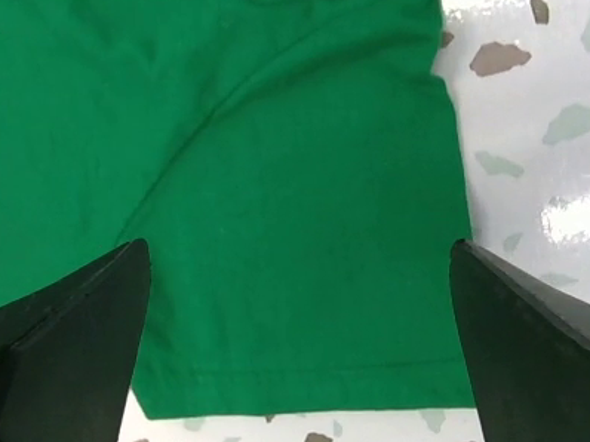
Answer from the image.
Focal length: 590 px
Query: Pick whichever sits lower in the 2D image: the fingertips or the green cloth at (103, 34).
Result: The fingertips
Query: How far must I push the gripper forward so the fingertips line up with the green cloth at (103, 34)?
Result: Roughly 5.3 inches
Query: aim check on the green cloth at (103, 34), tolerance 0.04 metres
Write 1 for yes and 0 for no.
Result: 0
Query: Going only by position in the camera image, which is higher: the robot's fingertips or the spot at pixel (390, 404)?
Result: The robot's fingertips
